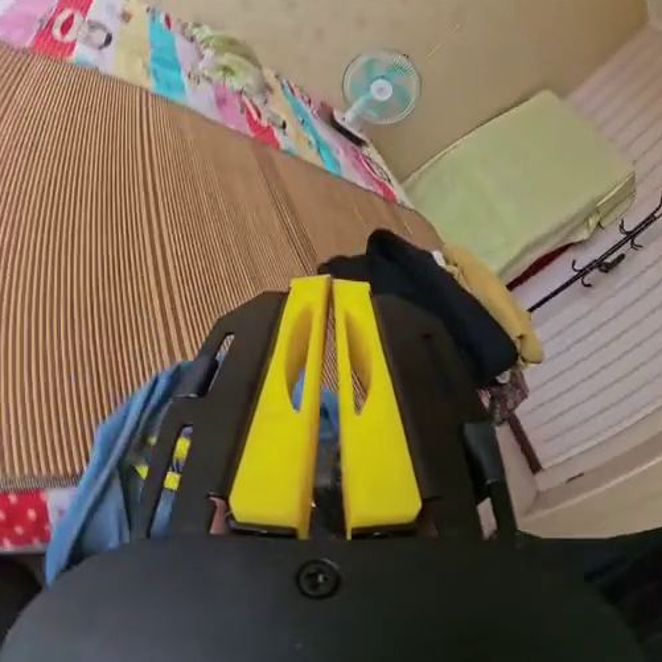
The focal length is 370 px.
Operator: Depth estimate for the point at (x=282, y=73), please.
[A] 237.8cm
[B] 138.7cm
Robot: B
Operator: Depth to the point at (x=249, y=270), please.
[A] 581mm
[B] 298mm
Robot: A
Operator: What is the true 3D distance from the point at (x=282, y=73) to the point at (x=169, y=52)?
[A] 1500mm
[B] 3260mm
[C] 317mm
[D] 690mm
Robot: D
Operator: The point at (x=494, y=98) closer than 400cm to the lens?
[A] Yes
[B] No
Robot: A
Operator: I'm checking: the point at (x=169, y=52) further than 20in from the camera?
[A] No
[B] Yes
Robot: B
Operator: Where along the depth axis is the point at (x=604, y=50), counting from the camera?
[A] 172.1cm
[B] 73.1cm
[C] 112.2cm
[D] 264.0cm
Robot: A
